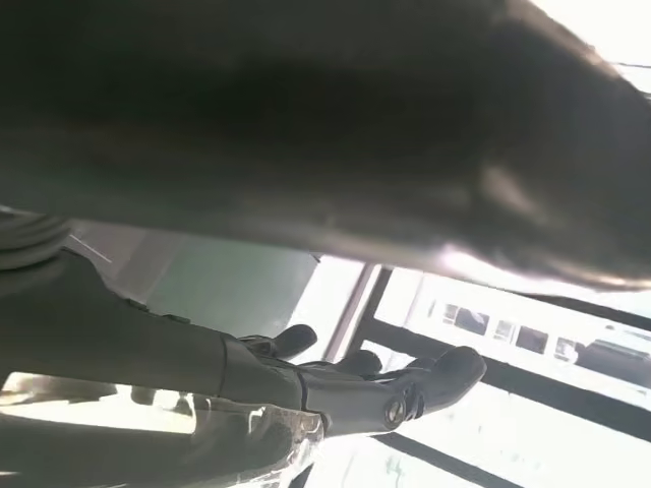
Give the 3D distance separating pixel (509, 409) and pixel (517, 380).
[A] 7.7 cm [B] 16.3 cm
[B] 16.3 cm
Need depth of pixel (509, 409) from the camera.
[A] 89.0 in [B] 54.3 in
[A] 89.0 in
